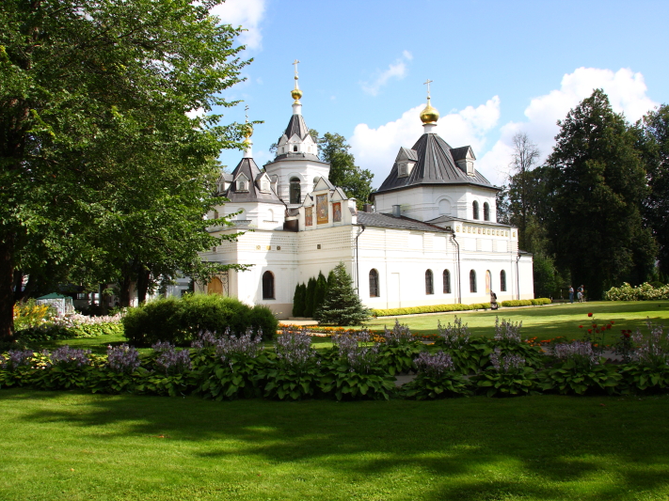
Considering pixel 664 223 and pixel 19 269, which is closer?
pixel 19 269

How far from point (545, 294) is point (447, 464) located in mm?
50312

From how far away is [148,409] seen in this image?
7413 millimetres

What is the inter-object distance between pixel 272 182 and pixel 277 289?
8.08 meters

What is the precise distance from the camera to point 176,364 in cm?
895

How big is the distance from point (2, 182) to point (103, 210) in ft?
6.22

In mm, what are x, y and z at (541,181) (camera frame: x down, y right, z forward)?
(-7084, 21350, 57718)

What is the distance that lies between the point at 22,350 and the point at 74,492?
8.21m

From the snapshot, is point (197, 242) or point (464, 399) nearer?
point (464, 399)

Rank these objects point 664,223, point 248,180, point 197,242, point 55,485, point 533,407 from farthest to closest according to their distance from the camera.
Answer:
point 664,223 → point 248,180 → point 197,242 → point 533,407 → point 55,485

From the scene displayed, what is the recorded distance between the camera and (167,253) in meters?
13.4

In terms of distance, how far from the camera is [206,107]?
14.3 m

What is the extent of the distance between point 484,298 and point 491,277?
1.95 meters

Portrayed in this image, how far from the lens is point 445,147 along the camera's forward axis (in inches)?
1645

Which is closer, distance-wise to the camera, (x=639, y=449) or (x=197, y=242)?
(x=639, y=449)

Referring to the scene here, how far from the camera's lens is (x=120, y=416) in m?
7.04

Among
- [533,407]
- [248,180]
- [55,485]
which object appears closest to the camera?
[55,485]

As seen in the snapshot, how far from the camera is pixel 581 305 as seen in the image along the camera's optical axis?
36998 mm

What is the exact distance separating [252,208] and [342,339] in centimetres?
2475

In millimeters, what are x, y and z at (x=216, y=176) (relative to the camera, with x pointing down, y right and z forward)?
(-4419, -6989, 33386)

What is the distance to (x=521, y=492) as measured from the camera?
4.16 meters

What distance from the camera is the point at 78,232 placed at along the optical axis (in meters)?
10.9

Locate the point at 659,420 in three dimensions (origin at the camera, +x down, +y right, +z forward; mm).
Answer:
(1791, 3414, 5878)
